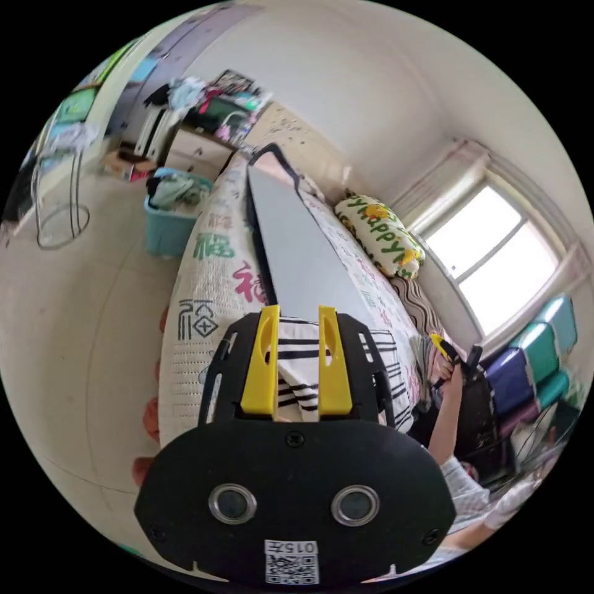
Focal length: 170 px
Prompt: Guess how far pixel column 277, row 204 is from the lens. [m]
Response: approx. 0.761 m

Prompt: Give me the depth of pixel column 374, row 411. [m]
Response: approx. 0.058 m

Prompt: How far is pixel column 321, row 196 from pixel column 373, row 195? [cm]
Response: approx. 105.7 cm

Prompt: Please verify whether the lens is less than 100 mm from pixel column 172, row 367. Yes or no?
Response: no

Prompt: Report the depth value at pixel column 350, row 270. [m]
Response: approx. 0.884 m

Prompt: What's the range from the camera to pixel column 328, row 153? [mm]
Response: approx. 1594 mm

